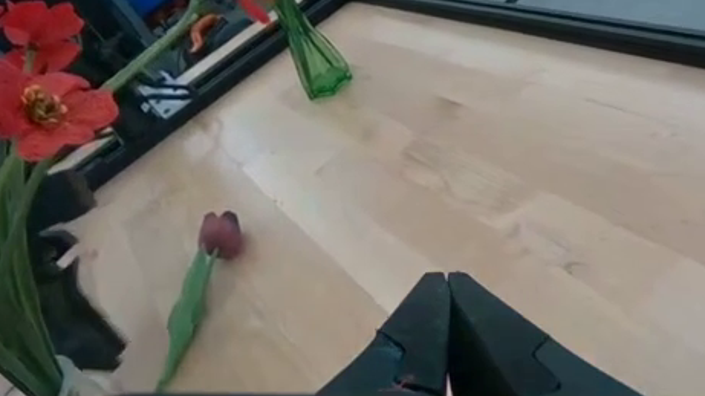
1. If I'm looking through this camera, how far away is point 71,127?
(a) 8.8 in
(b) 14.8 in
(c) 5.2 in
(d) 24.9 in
(c)
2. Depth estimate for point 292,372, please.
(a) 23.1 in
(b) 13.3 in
(b)
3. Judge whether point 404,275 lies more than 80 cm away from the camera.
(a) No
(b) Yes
(a)
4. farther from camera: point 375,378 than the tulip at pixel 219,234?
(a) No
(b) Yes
(a)
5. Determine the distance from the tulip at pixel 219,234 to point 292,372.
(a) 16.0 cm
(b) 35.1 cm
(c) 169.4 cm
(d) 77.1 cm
(a)
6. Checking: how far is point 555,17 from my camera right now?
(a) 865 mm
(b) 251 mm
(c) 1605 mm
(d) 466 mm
(d)
